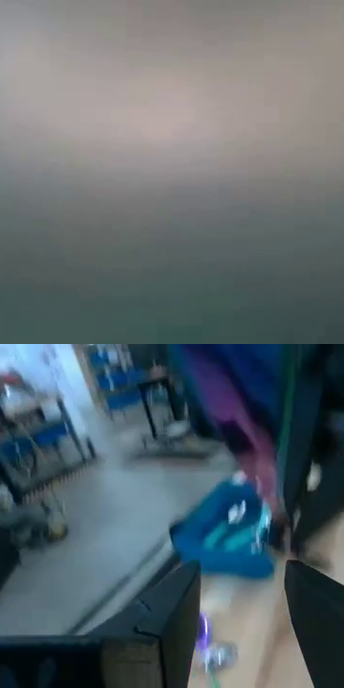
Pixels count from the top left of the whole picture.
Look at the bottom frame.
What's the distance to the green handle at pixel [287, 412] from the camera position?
The camera is 14.7cm from the green handle at pixel [287, 412].
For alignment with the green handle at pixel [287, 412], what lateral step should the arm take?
It's 2.4cm to the right.
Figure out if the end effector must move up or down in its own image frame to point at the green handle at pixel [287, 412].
Direction: up.
